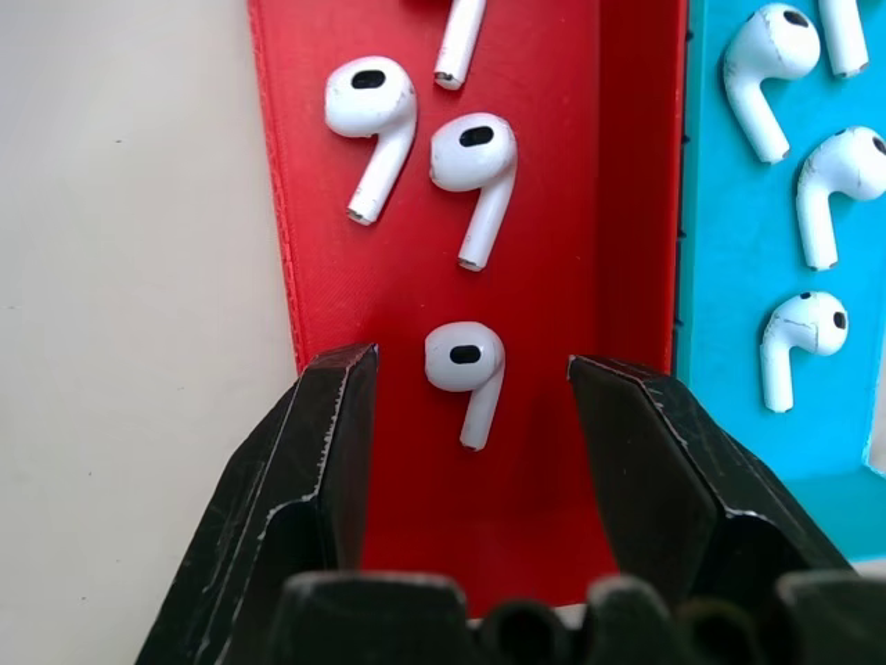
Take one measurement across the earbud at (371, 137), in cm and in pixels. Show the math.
Real span ≈ 3.1 cm
Opposite edges: (371, 57), (371, 223)
Span in pixels = 223 − 57 = 166 px
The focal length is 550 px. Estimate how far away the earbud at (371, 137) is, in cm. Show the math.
Distance = focal length × real span ÷ span in pixels = 550 × 3.1 ÷ 166 = 10.3 cm
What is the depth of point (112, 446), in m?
0.118
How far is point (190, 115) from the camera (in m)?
0.107
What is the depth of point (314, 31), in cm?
10.5
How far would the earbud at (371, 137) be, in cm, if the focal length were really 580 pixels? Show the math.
Distance = focal length × real span ÷ span in pixels = 580 × 3.1 ÷ 166 = 10.8 cm
